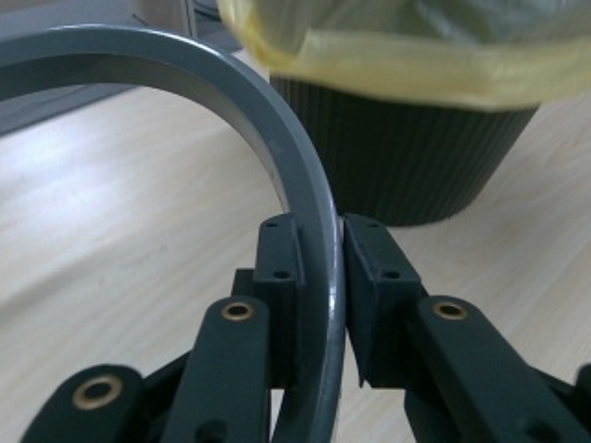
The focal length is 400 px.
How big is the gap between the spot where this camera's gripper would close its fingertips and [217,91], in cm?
7.6

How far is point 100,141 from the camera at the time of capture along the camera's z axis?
36.8 centimetres

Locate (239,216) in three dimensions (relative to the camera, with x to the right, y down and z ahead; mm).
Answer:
(-45, -4, 319)

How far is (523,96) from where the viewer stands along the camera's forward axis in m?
0.20

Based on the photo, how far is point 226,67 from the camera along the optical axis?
148 millimetres

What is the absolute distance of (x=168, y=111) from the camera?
403 millimetres

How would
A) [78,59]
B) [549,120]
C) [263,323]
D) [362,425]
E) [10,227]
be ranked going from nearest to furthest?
[263,323] → [78,59] → [362,425] → [10,227] → [549,120]

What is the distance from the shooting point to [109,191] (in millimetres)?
329

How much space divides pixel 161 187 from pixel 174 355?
14.8 cm

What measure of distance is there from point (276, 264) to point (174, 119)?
0.35 meters

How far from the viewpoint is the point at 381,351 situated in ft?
0.26

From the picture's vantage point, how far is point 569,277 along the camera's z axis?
30.2 cm

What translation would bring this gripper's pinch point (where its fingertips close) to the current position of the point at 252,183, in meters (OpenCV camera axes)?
(-0.045, -0.040, 0.231)

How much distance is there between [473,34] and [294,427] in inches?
7.50

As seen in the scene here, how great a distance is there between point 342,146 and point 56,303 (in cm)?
21.7

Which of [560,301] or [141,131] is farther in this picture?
[141,131]

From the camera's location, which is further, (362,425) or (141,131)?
(141,131)

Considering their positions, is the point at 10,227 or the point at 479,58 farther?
the point at 10,227

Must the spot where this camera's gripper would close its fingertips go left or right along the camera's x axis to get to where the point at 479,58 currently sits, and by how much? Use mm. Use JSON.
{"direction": "right", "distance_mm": 79}

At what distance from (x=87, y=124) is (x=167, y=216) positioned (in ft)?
0.50

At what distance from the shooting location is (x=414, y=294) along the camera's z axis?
3.05 inches

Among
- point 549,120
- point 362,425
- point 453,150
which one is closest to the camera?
point 362,425

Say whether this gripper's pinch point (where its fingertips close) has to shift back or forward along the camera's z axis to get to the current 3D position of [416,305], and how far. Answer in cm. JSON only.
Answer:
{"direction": "back", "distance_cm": 3.9}

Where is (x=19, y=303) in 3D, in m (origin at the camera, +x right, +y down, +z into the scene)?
(-0.183, 0.054, 0.259)

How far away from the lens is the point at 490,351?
61 mm

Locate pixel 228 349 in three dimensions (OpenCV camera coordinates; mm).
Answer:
(-10, 20, 61)
